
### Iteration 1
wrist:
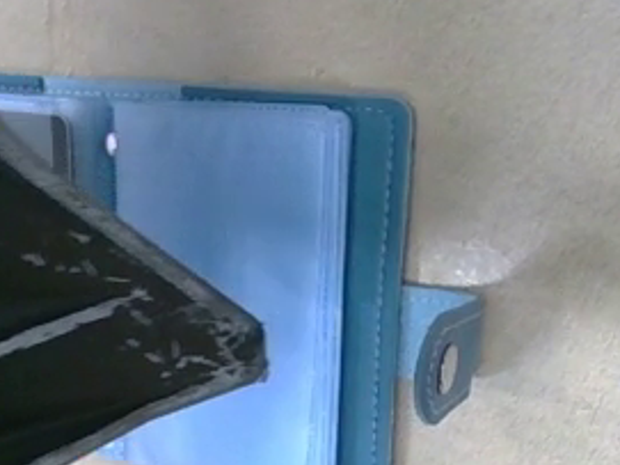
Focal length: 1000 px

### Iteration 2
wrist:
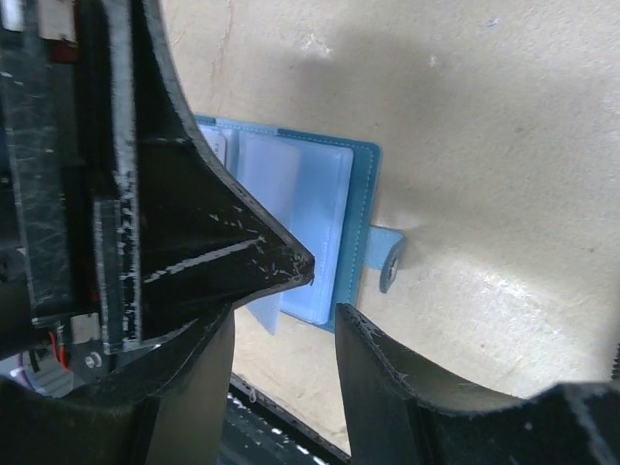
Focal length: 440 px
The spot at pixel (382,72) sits 20.2 cm from the camera.
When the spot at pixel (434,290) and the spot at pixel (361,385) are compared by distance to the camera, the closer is the spot at pixel (361,385).
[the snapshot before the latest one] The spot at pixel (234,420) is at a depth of 23.7 cm.
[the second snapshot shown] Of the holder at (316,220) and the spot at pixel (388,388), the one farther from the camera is the holder at (316,220).
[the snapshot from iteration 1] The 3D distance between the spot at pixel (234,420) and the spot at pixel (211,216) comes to 4.9 cm.
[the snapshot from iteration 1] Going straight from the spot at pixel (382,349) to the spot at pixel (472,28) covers 7.1 cm.
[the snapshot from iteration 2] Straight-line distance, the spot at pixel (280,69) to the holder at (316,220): 8.1 cm.
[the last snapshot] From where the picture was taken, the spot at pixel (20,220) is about 10.4 cm away.
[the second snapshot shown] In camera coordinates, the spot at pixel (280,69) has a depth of 22.6 cm.
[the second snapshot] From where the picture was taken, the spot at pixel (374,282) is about 22.7 cm away.
